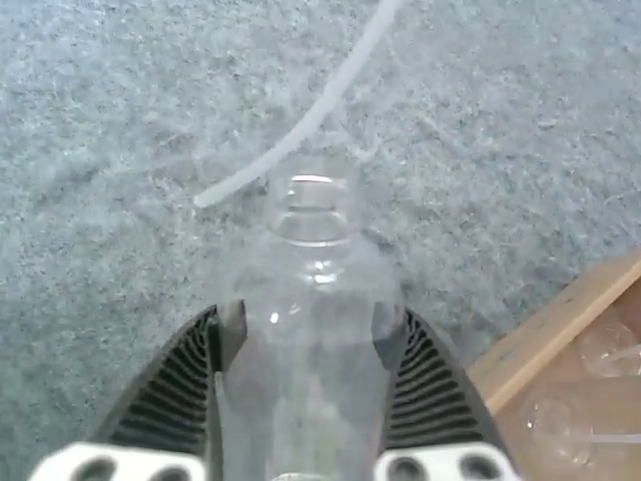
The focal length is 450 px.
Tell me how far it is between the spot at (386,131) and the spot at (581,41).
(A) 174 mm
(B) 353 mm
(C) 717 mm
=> A
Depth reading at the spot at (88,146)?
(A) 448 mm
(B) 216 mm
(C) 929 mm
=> B
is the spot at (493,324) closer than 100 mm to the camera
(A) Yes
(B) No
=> B
